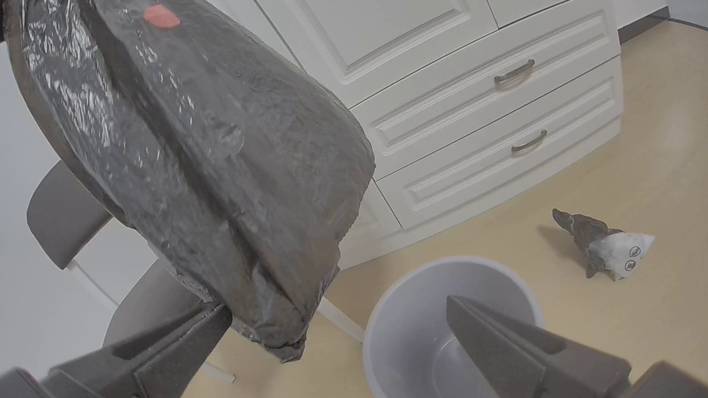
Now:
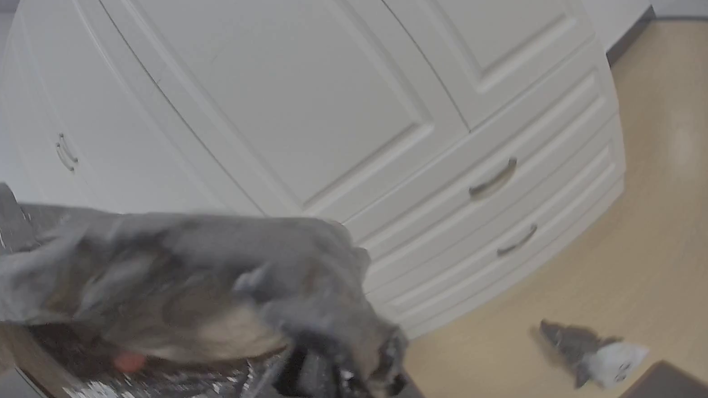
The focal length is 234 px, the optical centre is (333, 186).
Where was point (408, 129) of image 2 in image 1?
[449, 13]
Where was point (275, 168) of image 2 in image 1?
[328, 29]
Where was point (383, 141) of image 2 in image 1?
[428, 19]
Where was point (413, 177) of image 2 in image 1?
[449, 55]
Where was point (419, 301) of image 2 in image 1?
[438, 190]
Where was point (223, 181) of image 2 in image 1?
[271, 40]
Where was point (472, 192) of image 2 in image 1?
[497, 80]
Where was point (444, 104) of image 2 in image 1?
[480, 0]
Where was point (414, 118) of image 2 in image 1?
[455, 6]
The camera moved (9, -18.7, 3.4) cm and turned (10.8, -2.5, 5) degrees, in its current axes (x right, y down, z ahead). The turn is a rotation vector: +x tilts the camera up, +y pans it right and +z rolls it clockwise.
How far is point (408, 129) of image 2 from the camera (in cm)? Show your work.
Match in image 1: (449, 13)
Lens distortion: too large to triangulate
Depth by eye ≈ 37.5 cm
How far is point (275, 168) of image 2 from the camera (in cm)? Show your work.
Match in image 1: (328, 29)
Lens distortion: too large to triangulate
Depth by eye ≈ 41.3 cm
